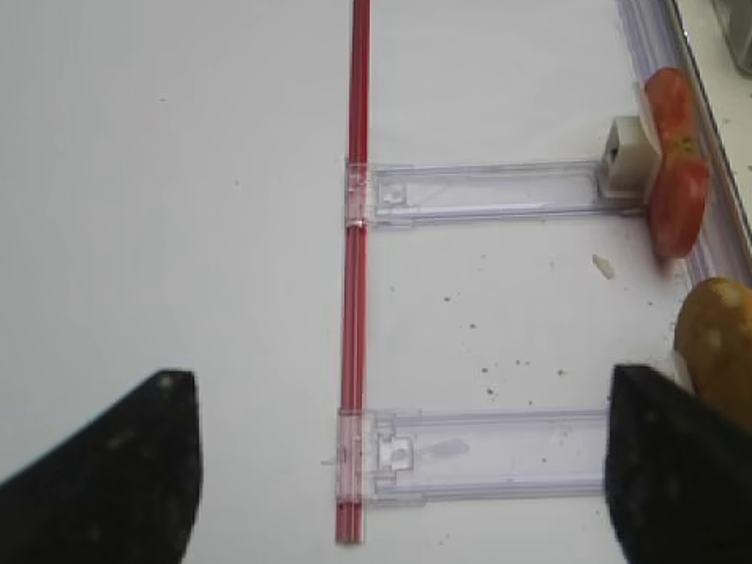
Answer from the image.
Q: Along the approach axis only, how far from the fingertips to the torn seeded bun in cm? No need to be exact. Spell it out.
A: Fourteen centimetres.
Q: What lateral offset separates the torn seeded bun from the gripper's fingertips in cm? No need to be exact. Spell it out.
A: Twelve centimetres right.
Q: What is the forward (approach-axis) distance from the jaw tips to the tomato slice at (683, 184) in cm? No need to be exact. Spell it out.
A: Twenty-two centimetres.
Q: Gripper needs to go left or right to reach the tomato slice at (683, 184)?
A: Right.
